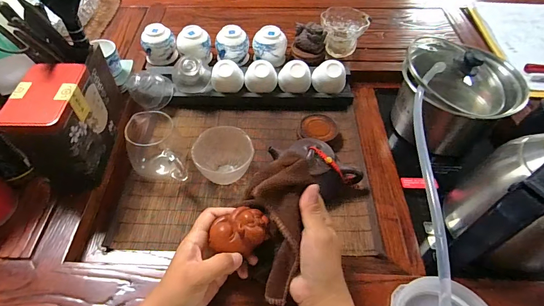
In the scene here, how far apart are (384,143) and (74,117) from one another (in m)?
0.480

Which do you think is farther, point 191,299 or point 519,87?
point 519,87

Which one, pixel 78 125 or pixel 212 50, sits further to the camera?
pixel 212 50

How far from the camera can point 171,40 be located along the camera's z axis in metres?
0.634

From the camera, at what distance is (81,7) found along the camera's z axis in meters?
0.694

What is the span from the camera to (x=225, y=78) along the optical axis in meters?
0.588

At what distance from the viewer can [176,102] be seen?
23.85 inches

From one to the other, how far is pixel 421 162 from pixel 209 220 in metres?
0.259

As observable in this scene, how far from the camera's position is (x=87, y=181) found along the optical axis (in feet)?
1.448

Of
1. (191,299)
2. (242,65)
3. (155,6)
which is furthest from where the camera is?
(155,6)

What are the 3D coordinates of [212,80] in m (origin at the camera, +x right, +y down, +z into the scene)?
(-0.112, -0.137, 0.601)

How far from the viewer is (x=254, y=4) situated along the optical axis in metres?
0.826

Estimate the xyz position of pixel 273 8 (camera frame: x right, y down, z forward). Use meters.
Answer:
(0.001, -0.362, 0.811)

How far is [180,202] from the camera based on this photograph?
0.493 meters

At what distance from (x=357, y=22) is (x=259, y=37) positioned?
201mm

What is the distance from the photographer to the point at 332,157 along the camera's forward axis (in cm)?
48.2

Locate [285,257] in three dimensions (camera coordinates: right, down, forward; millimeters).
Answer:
(14, 113, 359)

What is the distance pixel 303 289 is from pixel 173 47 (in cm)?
51.1

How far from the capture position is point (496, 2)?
0.864 m

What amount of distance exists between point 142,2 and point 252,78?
1.439ft

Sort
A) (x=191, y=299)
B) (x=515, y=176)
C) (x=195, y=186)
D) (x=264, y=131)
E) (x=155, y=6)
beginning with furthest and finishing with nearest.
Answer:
(x=155, y=6) → (x=264, y=131) → (x=195, y=186) → (x=515, y=176) → (x=191, y=299)

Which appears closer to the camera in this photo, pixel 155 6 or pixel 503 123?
pixel 503 123

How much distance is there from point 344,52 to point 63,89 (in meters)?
0.504
